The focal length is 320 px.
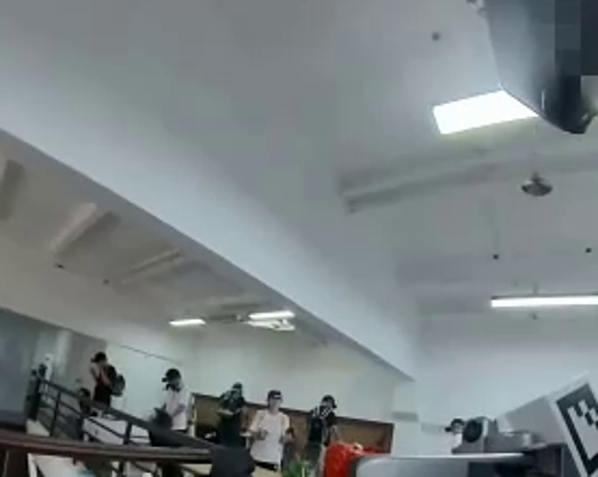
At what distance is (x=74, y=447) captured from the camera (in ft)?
2.476

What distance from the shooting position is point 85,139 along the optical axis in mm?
996

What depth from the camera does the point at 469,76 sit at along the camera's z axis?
1.558m

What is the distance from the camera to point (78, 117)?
991 millimetres

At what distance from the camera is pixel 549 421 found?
0.525 feet

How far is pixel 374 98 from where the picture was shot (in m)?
1.818
